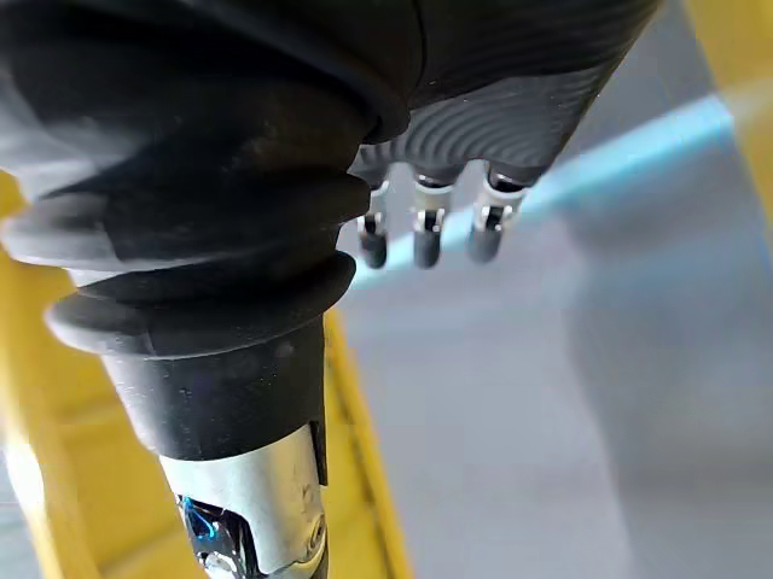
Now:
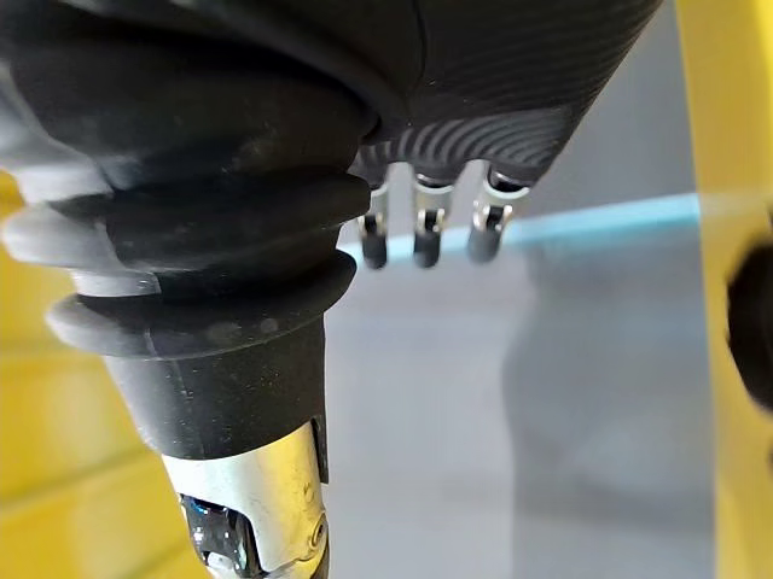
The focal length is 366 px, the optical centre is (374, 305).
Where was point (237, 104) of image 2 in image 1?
on the gripper
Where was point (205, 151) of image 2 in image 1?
on the gripper
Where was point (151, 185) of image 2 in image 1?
on the gripper
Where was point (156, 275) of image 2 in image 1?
on the gripper
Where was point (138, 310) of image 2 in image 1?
on the gripper
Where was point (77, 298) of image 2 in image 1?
on the gripper
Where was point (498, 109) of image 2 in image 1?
on the gripper
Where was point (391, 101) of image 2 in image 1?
on the gripper
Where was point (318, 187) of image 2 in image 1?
on the gripper
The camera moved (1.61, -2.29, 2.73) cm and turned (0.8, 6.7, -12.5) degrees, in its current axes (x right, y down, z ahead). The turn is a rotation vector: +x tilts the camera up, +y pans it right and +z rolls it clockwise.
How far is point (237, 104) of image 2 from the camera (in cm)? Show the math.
Same point in image 1: it moves with the camera, so can't triangulate
Depth by eye ~ 4.7 cm
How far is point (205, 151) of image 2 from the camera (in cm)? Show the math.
Same point in image 1: it moves with the camera, so can't triangulate
Depth by eye ~ 4.7 cm
